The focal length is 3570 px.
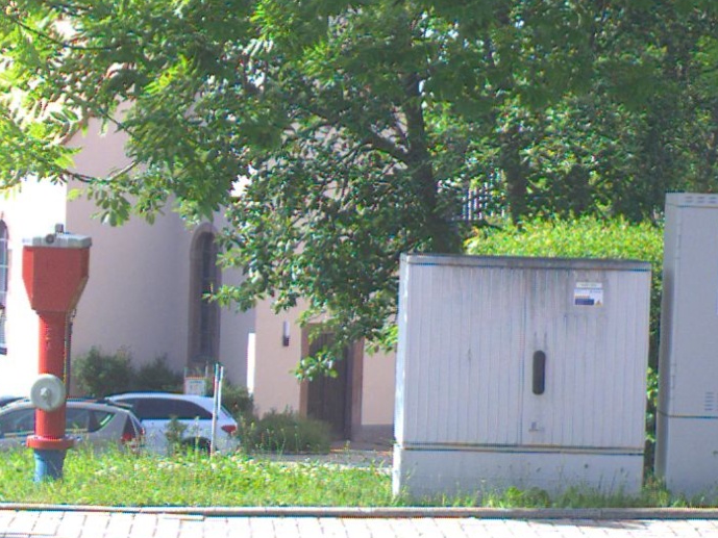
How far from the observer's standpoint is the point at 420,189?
28368 mm

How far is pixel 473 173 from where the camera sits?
27.9 metres

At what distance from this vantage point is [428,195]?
93.0 feet

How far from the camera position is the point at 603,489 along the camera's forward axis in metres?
16.2

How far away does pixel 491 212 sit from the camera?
1112 inches

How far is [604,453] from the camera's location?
1615cm

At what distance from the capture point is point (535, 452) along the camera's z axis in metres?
16.2
